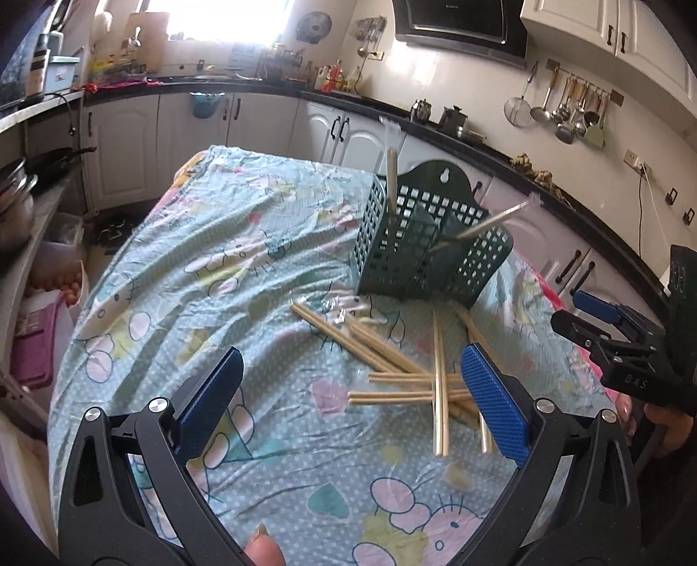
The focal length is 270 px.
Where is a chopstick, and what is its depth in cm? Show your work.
Position in the image: (359, 331)
Opposite edges: (344, 320), (420, 373)
Apparent size = sqrt((420 - 344)^2 + (373 - 320)^2) = 93 px
True size: about 9.2 cm
Depth = focal length * true size / apparent size = 270 * 9.2 / 93 = 26.7 cm
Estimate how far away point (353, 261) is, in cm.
34.5
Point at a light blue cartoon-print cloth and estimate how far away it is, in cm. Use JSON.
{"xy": [344, 484], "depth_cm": 14.7}
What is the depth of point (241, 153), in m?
0.555
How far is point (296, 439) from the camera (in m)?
0.167
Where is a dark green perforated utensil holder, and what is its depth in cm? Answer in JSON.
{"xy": [393, 262], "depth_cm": 28.8}
